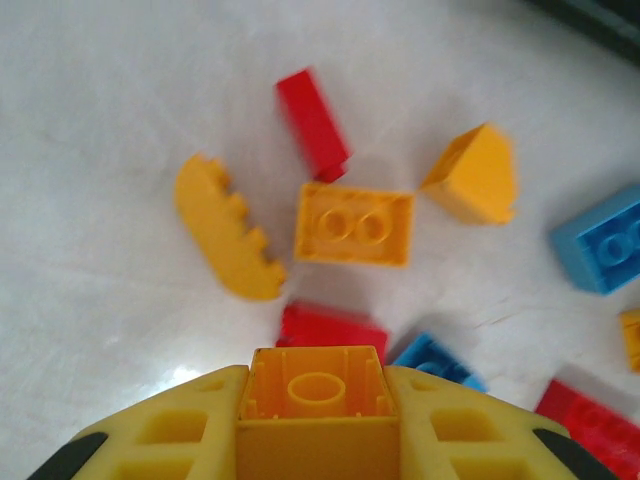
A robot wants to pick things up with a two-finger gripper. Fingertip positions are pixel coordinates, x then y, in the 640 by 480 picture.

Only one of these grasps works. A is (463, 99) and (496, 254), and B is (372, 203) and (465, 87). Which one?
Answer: A

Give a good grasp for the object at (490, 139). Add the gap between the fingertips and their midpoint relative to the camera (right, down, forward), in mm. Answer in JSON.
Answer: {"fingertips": [[453, 113], [481, 247]], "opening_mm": 63, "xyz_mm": [71, -28, 182]}

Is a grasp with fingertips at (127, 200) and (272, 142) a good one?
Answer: Yes

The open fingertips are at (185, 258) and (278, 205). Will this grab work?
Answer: Yes

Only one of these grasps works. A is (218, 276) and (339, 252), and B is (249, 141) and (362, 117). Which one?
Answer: B

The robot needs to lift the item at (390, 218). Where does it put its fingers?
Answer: [[259, 183], [381, 165]]

